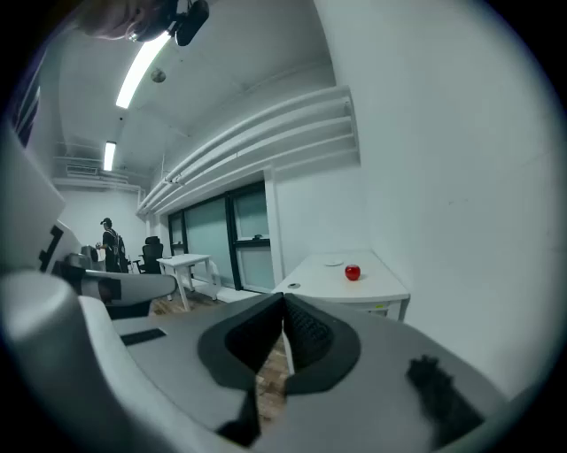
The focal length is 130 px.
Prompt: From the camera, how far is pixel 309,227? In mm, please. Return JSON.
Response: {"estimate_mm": 1345}

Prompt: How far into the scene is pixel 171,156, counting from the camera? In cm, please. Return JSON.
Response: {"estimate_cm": 250.7}

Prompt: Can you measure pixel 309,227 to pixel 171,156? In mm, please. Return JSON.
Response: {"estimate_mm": 3754}

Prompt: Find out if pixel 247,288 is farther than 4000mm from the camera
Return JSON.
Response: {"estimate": false}

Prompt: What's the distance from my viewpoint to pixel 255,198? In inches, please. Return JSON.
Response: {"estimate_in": 77.9}

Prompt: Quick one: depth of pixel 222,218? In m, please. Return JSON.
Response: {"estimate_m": 2.282}

